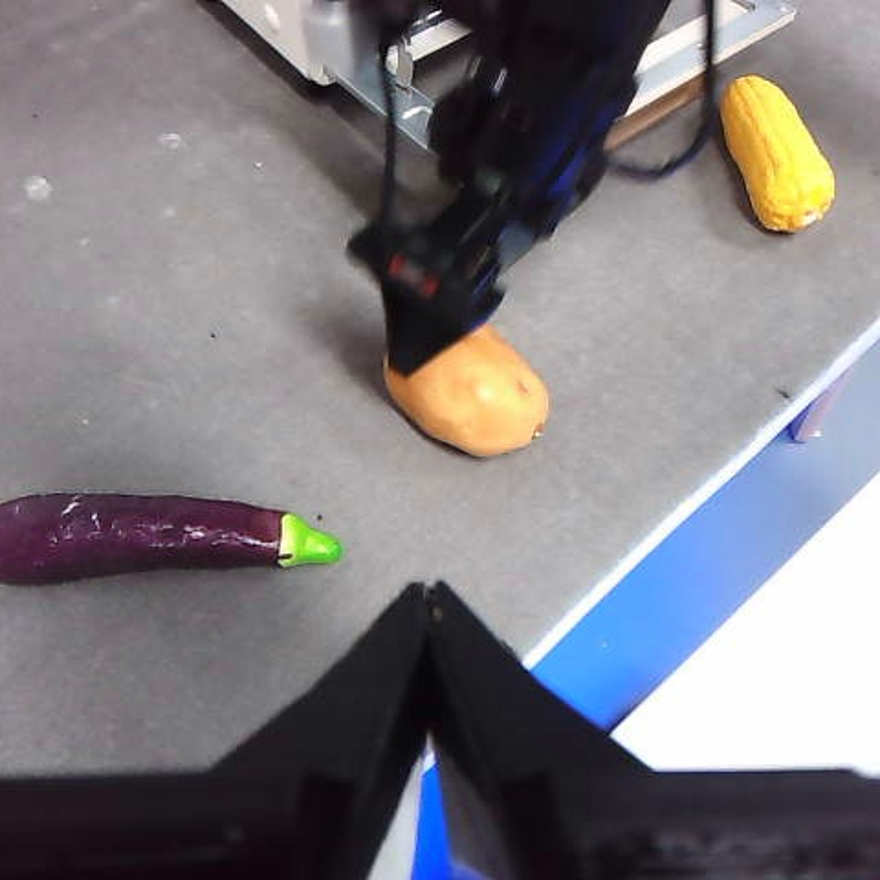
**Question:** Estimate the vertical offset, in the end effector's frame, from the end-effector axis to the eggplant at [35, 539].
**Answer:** It's 103 mm down.

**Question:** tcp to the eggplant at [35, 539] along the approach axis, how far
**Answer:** Something like 233 mm.

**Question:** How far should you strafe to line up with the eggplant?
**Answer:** Looks like 177 mm to the left.

